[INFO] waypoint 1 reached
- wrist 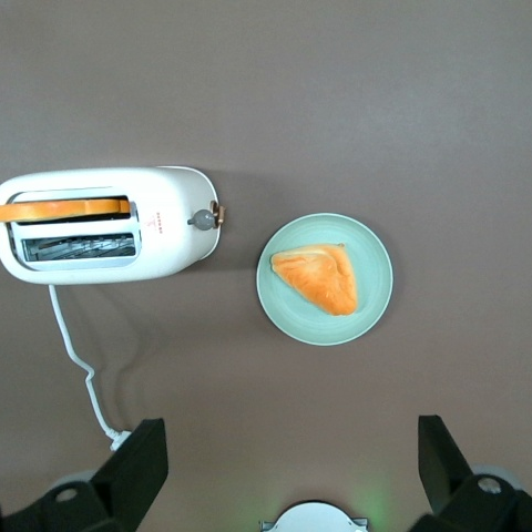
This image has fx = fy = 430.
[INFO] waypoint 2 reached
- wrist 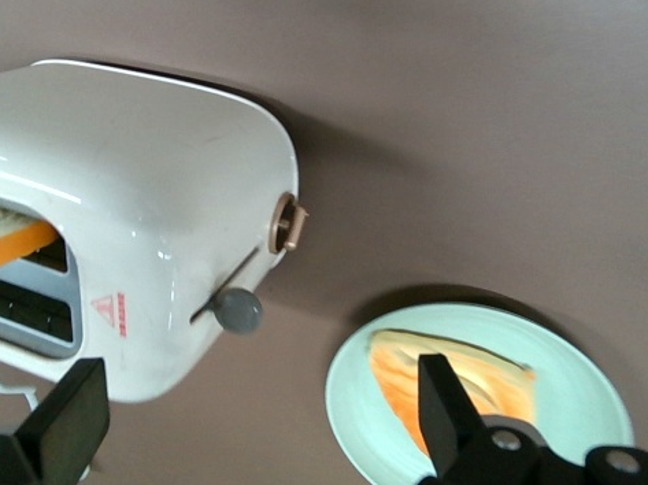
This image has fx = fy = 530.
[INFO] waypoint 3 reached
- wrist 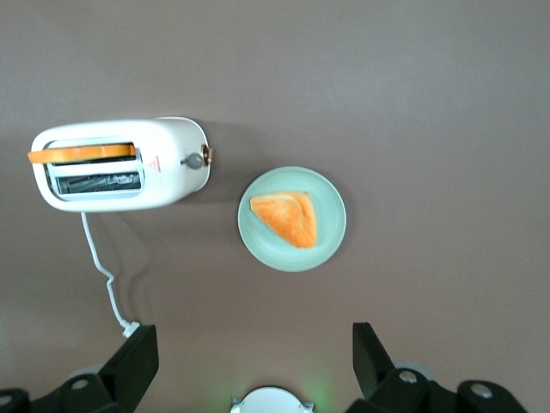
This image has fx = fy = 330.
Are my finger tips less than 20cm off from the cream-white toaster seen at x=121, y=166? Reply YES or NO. NO.
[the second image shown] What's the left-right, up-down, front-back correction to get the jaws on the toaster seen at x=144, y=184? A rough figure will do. 6cm left, 4cm up and 9cm forward to reach the toaster seen at x=144, y=184.
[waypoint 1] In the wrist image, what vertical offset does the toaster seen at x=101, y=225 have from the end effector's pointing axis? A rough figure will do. 6cm up in the wrist view.
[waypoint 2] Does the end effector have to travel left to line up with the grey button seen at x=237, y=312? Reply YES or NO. YES.
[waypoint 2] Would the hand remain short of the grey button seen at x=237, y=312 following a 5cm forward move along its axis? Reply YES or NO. YES.
